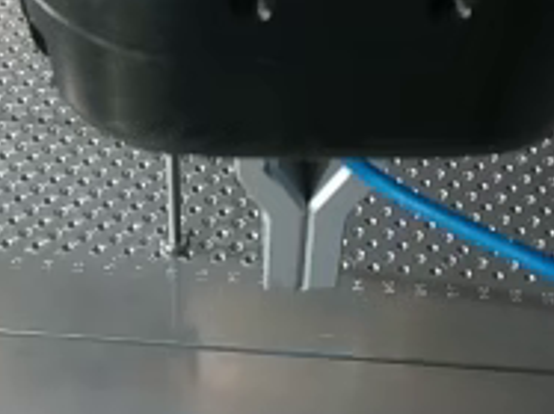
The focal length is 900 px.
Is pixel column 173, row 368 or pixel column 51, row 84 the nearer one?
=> pixel column 173, row 368
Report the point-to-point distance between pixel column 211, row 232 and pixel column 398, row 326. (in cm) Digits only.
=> 13.6
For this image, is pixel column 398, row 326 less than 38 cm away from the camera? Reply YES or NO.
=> NO
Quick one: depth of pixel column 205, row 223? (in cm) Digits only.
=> 60.3
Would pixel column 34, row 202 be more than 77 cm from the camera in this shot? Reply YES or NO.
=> NO
